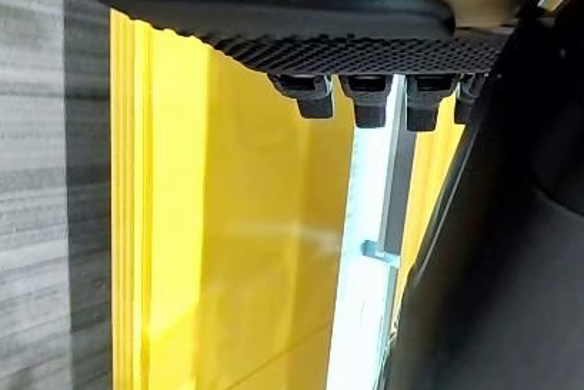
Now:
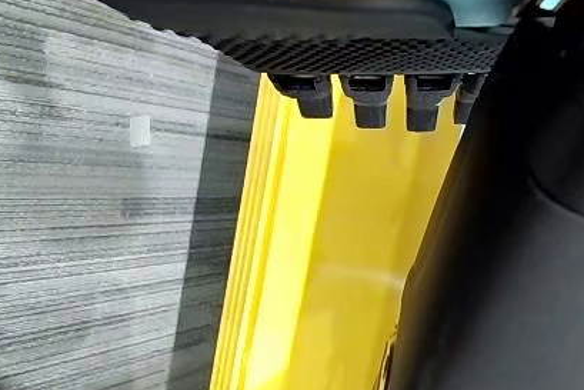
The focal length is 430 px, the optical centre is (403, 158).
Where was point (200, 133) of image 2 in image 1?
[57, 94]
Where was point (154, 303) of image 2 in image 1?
[38, 285]
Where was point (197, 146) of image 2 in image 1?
[56, 109]
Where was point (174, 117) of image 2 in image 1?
[21, 78]
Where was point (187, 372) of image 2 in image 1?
[92, 352]
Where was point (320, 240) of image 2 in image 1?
[214, 196]
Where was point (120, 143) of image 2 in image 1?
out of view
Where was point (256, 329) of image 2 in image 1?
[152, 294]
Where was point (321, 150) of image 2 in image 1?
[200, 100]
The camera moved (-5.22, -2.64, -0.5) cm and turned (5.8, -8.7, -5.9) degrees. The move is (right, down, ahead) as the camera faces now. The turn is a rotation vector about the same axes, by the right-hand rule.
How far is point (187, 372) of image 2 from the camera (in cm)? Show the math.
Match in image 1: (92, 352)
Lens distortion: small
With the camera's turn undone = (92, 352) rotated by (-5.8, 8.7, 5.9) degrees = (152, 356)
Shift in x = 152 - 187 = -35 px
Pixels from centre = 152 - 403 = -251 px
Depth = (focal length * move right - pixels from centre * move ahead) / shift = (430 * (-5.22) - (-251) * (-0.5)) / (-35) = (-2244.6 - 125.5) / (-35) = -2370.1 / (-35) = 67.7 cm
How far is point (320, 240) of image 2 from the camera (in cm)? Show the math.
Match in image 1: (214, 196)
Lens distortion: small
With the camera's turn undone = (214, 196) rotated by (-5.8, 8.7, 5.9) degrees = (281, 222)
Shift in x = 281 - 320 = -39 px
Pixels from centre = 281 - 403 = -122 px
Depth = (focal length * move right - pixels from centre * move ahead) / shift = (430 * (-5.22) - (-122) * (-0.5)) / (-39) = (-2244.6 - 61) / (-39) = -2305.6 / (-39) = 59.1 cm
